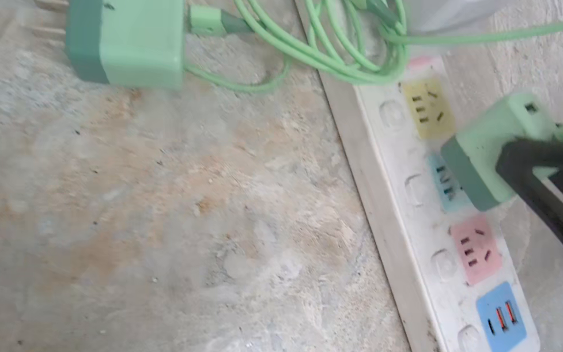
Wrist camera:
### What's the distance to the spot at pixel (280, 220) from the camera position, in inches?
8.0 inches

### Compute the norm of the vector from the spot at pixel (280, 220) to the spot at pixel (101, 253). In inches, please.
3.3 inches

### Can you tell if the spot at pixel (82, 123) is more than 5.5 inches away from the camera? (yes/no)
yes

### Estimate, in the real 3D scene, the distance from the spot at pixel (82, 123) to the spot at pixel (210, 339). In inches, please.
4.2 inches

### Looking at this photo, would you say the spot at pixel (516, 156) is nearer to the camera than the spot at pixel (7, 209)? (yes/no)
no

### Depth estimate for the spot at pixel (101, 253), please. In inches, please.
6.5 inches

